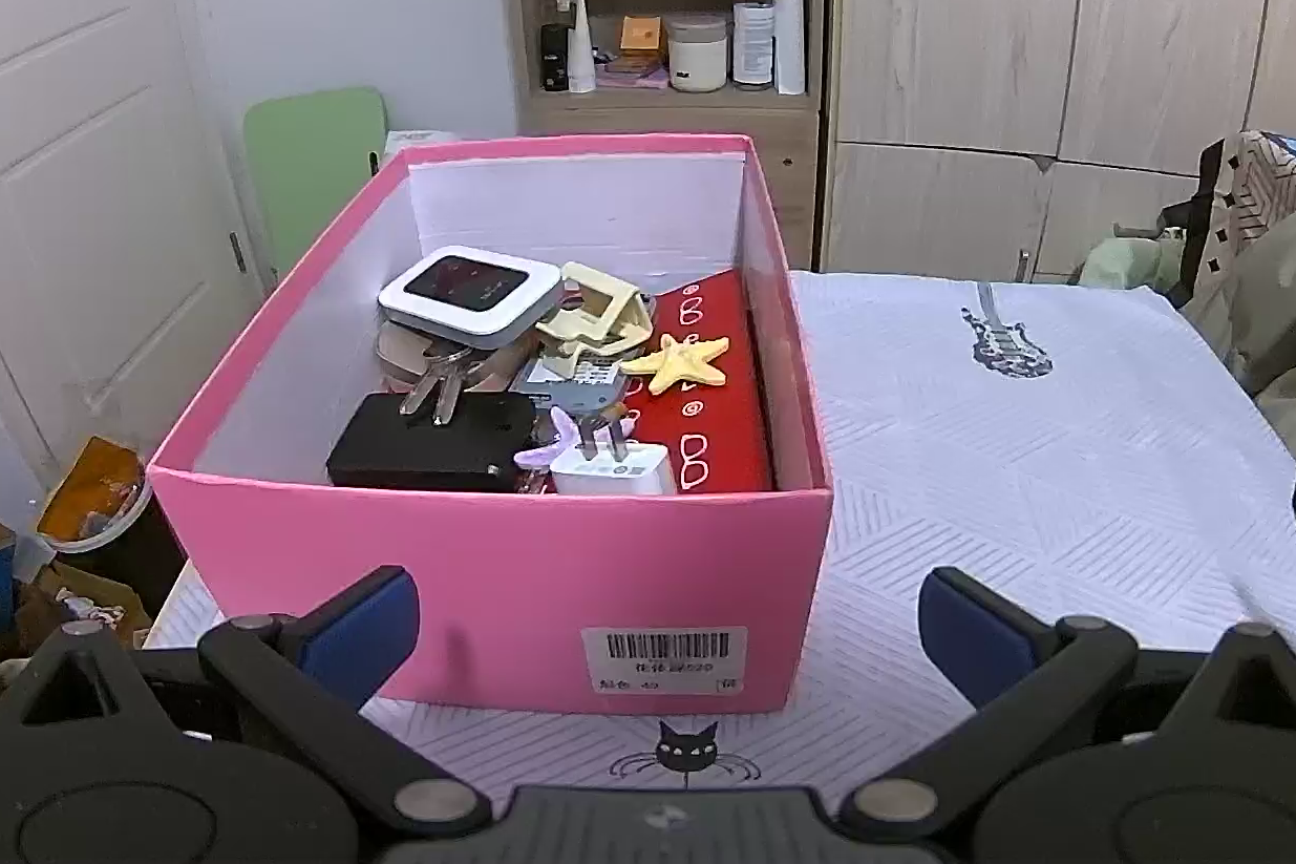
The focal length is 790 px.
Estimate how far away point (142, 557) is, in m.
1.03
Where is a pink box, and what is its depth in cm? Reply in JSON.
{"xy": [511, 574], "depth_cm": 21.3}
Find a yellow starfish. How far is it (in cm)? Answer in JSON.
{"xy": [680, 361], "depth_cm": 37.6}
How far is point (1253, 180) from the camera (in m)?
0.71
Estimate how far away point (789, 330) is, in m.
0.28
